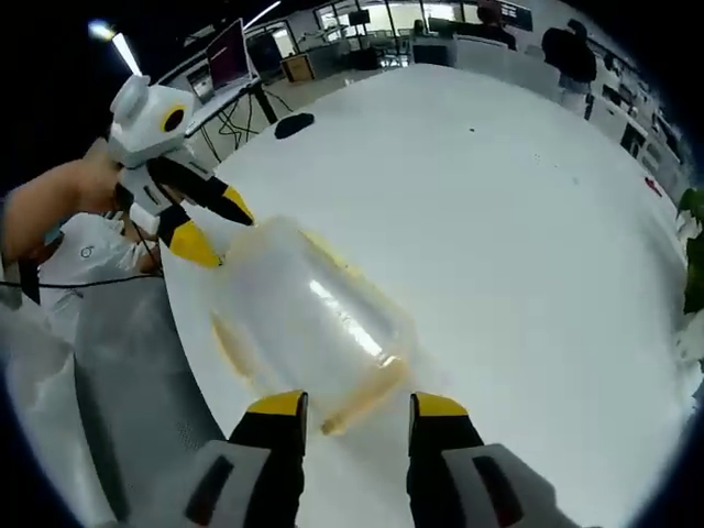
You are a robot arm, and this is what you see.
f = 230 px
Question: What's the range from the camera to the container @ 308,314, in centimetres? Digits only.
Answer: 23.2

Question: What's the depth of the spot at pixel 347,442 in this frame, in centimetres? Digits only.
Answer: 16.7

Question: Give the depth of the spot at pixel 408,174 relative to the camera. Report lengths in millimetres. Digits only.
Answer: 291

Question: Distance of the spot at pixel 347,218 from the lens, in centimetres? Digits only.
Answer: 27.8

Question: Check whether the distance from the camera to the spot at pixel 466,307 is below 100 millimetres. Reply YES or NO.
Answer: NO

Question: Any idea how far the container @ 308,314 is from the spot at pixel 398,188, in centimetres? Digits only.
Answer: 19.3

